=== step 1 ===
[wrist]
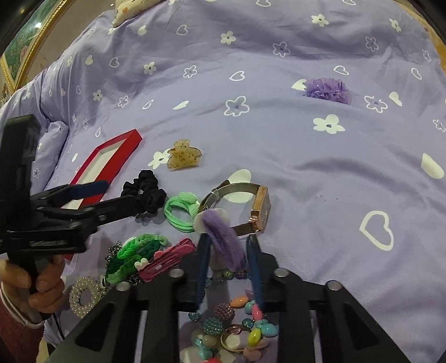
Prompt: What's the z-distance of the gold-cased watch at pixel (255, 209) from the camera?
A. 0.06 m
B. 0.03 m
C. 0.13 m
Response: C

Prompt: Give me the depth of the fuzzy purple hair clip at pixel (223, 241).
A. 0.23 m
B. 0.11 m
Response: B

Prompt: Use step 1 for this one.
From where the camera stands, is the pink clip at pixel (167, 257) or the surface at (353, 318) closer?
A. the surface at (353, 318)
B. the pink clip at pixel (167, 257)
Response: A

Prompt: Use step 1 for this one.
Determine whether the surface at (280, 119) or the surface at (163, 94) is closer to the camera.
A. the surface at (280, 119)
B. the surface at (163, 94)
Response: A

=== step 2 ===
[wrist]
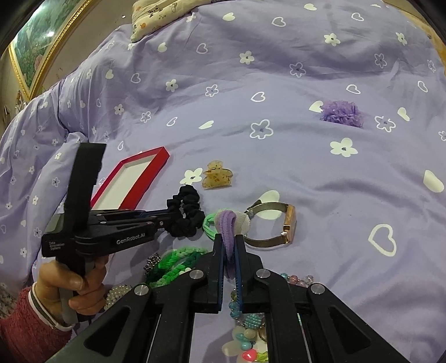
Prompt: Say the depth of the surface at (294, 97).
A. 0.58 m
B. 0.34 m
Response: B

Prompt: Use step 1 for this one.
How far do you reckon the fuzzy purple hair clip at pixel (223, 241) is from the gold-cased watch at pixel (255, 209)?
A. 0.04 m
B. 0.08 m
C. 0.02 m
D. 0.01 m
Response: A

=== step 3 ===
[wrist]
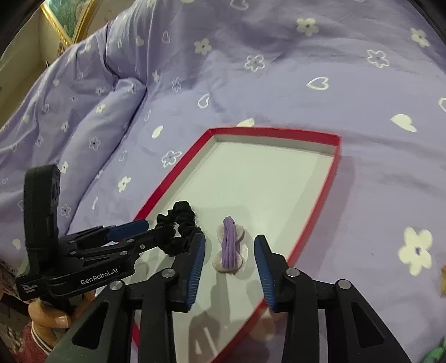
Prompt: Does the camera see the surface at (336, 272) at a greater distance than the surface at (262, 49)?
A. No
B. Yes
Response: A

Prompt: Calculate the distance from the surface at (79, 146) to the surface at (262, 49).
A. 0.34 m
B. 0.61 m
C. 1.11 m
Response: B

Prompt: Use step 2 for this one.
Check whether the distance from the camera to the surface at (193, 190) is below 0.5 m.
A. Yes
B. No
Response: A

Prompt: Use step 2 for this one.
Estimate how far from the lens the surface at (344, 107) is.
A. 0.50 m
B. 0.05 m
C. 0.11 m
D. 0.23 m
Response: D

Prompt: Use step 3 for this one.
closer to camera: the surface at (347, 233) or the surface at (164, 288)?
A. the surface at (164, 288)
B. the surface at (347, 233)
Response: A

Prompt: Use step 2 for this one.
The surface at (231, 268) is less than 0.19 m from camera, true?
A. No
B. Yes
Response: B

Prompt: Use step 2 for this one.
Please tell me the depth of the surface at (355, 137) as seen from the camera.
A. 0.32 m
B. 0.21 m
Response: B

